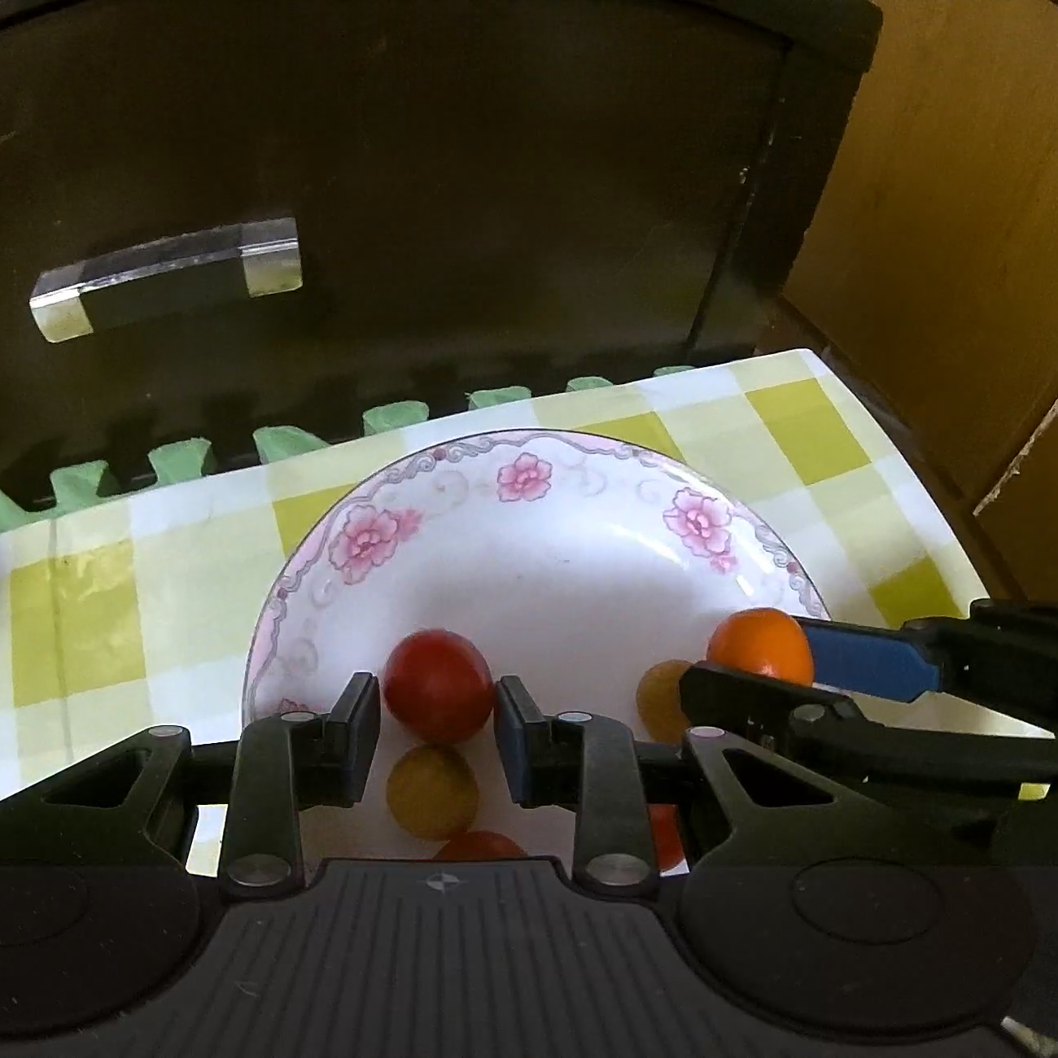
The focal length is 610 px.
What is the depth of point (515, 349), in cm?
25.0
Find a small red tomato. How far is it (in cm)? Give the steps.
Pixel: (436, 681)
Edge pixels: (395, 646), (483, 725)
Span in the image = sqrt((483 - 395)^2 + (725 - 646)^2) = 118 px
Physical span ≈ 3.0 cm
Depth = focal length * physical span / span in the image = 610 * 3.0 / 118 = 15.5 cm
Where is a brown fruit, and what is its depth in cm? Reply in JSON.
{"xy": [432, 791], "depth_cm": 14.8}
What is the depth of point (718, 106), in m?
0.166
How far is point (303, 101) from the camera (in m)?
0.143
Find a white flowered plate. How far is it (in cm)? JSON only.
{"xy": [586, 560], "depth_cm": 20.8}
